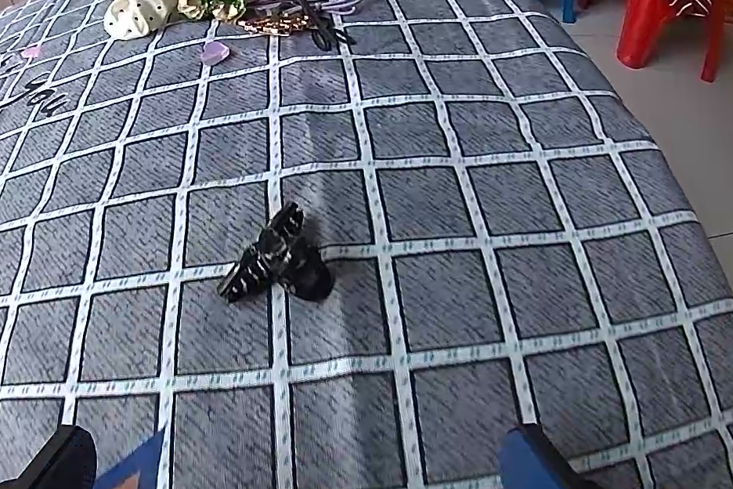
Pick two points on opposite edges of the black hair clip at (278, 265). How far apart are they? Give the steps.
Real size: about 3.0 cm
Opposite edges: (252, 244), (320, 300)
Apparent size = sqrt((320 - 252)^2 + (300 - 244)^2) = 88 px
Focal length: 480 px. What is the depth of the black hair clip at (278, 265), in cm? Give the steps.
Distance from the camera = focal length * real size / apparent size = 480 * 3.0 / 88 = 16.4 cm
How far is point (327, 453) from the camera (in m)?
0.14
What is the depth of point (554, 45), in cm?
22.6
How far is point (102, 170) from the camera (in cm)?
21.8
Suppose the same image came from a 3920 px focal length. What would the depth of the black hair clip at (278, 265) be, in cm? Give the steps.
Distance from the camera = focal length * real size / apparent size = 3920 * 3.0 / 88 = 133.6 cm
